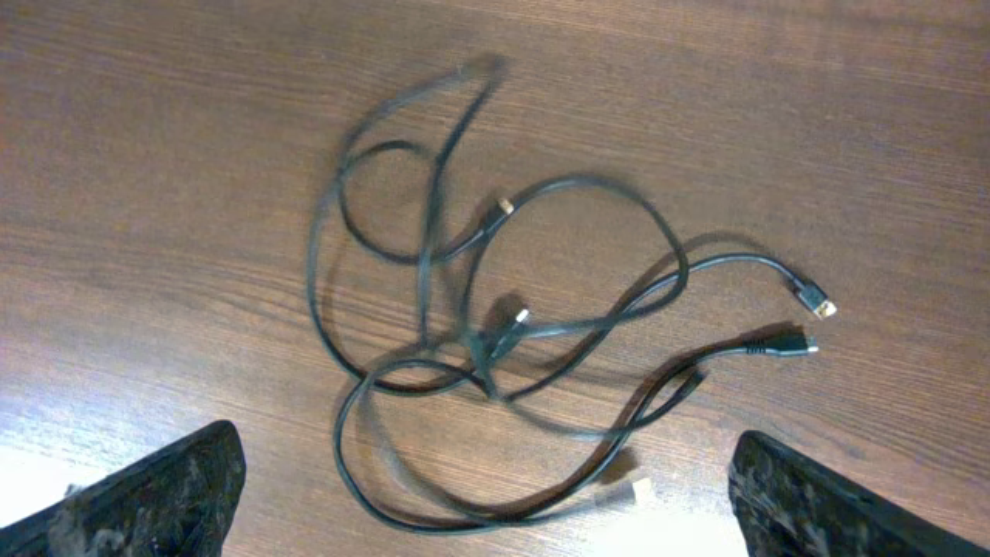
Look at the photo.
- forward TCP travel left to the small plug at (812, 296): 9.8 in.
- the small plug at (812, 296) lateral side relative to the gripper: Right.
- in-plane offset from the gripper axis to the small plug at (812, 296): Right: 9.0 in, down: 3.5 in.
